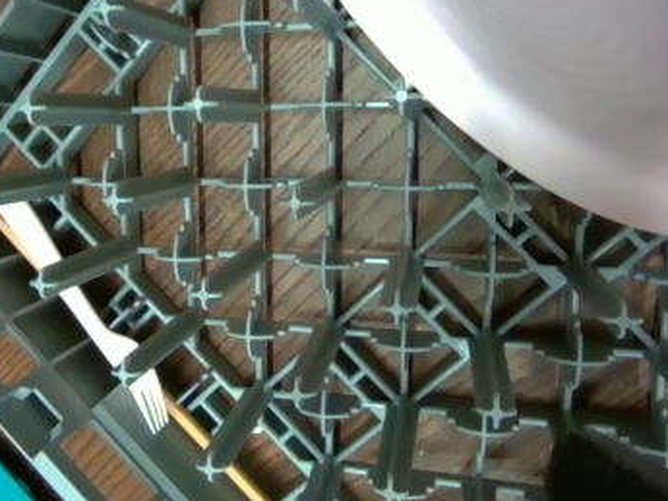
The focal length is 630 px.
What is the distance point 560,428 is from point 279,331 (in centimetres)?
14.4

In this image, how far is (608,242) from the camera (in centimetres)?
29.5

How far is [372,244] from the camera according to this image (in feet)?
1.054

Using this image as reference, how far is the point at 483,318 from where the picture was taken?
0.313 meters

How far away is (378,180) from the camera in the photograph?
0.314 metres

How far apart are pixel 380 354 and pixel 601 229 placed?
0.119m

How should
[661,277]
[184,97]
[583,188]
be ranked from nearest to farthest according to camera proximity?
[583,188]
[661,277]
[184,97]

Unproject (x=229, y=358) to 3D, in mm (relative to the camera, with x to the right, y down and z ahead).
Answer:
(-59, 60, 347)

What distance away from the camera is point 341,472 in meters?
0.337

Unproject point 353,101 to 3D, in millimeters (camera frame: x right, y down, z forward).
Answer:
(9, -72, 307)

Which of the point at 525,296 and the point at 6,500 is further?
the point at 6,500

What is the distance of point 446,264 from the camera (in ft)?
1.020

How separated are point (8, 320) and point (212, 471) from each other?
0.127 metres

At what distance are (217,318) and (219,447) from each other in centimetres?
7.7

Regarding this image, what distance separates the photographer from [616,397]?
0.318 m

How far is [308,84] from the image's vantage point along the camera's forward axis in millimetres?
311

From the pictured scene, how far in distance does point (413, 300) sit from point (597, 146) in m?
0.101

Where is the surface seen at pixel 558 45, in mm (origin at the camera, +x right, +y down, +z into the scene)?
(73, -67, 213)

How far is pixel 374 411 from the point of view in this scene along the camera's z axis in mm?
326

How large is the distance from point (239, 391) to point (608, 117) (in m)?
0.225

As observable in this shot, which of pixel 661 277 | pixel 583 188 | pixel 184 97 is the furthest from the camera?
pixel 184 97
